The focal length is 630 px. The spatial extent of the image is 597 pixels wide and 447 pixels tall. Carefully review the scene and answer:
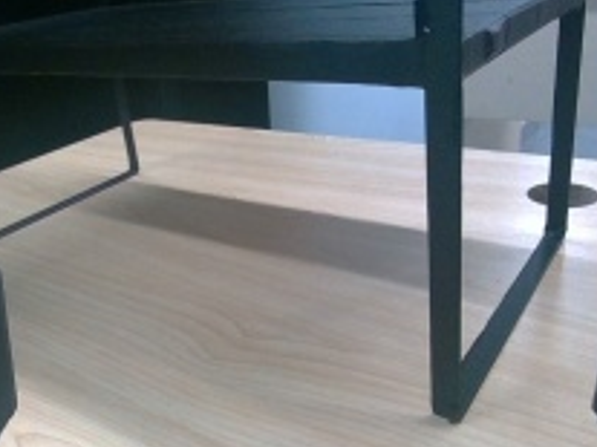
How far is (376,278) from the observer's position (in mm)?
394

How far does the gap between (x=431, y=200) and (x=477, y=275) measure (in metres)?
0.170

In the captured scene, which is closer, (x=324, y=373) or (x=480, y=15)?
(x=480, y=15)

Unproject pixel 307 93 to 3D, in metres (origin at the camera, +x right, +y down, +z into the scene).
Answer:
(0.021, -0.373, 1.837)

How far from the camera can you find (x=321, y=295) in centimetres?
38.0

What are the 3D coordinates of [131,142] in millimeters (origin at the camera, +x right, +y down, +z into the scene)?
(-169, -81, 623)

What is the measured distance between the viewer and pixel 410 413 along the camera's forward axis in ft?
0.921

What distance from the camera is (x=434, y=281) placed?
247 millimetres

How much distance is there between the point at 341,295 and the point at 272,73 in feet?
0.542

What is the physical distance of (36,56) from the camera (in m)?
0.343

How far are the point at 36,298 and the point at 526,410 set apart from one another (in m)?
0.303

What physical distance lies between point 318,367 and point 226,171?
32.2 cm

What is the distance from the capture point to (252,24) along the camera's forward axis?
1.029 feet

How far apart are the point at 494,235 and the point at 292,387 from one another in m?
0.205

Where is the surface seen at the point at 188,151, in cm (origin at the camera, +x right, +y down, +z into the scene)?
(-12.0, -7.8, 68.0)

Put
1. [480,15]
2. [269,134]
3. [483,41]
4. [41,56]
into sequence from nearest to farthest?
[483,41], [480,15], [41,56], [269,134]

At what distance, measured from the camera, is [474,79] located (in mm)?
1604

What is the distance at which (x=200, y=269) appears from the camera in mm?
424

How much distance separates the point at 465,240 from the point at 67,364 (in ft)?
0.876

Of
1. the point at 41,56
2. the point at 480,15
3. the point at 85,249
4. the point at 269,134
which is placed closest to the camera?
the point at 480,15

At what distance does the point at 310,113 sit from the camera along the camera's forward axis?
73.27 inches

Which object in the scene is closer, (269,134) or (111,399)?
(111,399)
